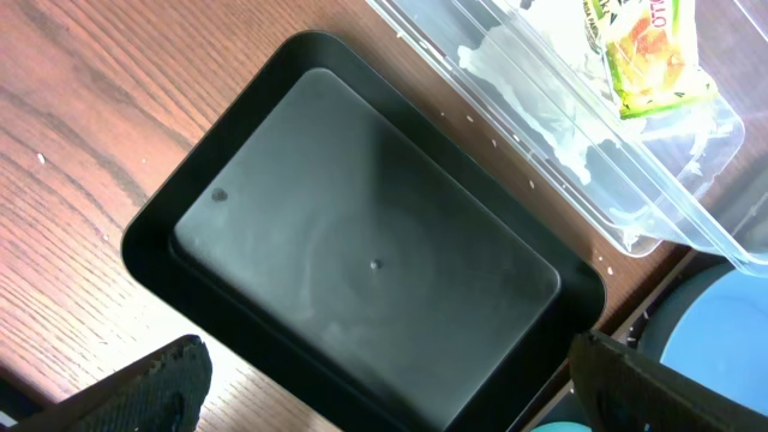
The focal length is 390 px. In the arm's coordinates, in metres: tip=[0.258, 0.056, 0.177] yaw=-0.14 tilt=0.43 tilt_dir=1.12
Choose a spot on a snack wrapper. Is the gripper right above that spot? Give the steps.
Snack wrapper: pixel (641, 30)
Spot straight below the gripper: (349, 251)
Offset right in the picture ≈ 0.176 m
Offset up in the picture ≈ 0.143 m
Picture right, in the arm's axes = (cos(yaw), sin(yaw)) = (cos(-0.14), sin(-0.14)) = (0.990, -0.140)
Picture up, in the arm's axes = (-sin(yaw), cos(yaw)) = (0.140, 0.990)
Move = offset right × picture right + offset up × picture up = 0.176 × (0.990, -0.140) + 0.143 × (0.140, 0.990) = (0.194, 0.117) m
New position = tip + move = (0.258, 0.056) + (0.194, 0.117) = (0.452, 0.173) m
Distance to move = √(0.194² + 0.117²) = 0.227 m
Lined up (within 0.02 m)? 0.227 ≥ 0.02, so no
